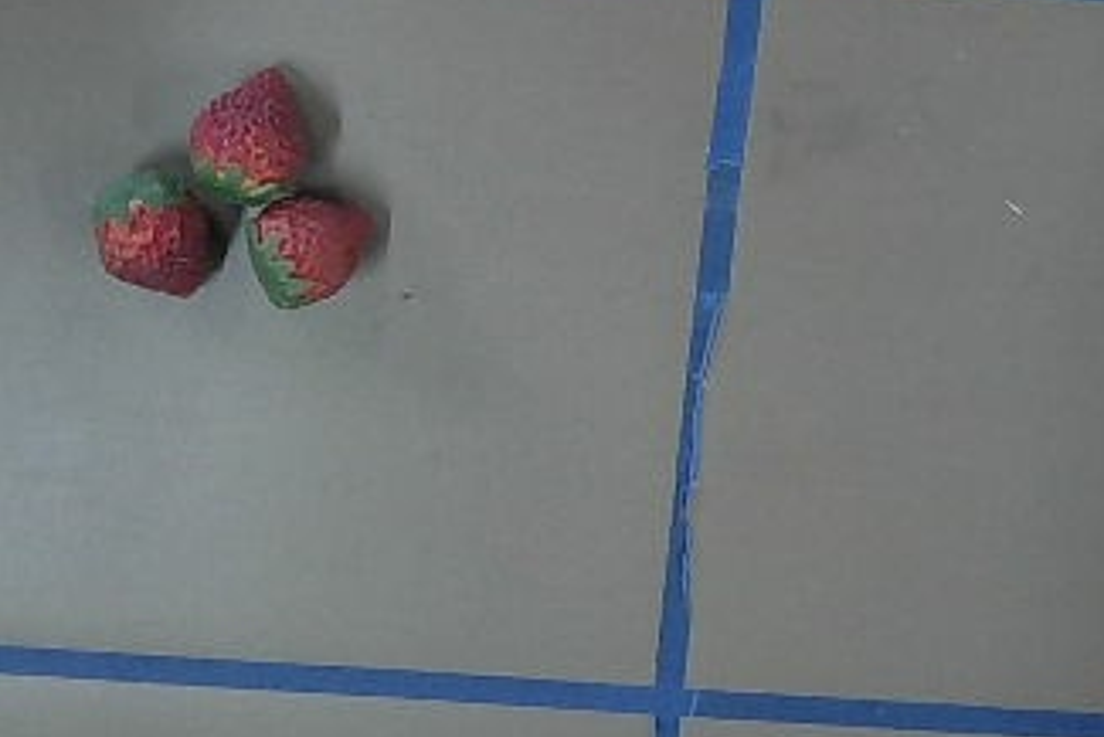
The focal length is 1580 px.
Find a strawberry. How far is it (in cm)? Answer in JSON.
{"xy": [161, 239], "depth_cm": 44.5}
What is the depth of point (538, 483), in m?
0.494
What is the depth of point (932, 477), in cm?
49.6
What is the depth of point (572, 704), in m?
0.510
